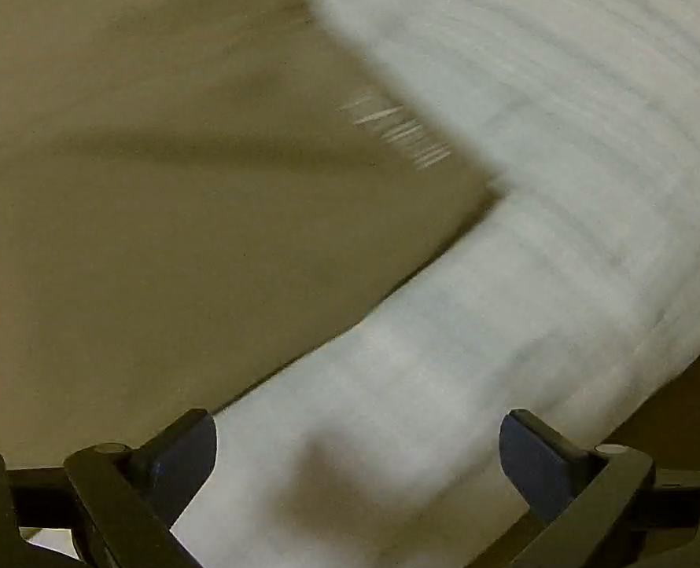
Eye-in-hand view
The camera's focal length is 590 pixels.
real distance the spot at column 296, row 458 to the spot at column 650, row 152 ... 19.4cm
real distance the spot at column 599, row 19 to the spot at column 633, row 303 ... 14.2cm
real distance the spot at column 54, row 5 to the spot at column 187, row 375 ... 26.2cm
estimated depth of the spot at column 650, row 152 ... 23.0cm
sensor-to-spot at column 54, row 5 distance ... 31.5cm
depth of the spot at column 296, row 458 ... 21.4cm
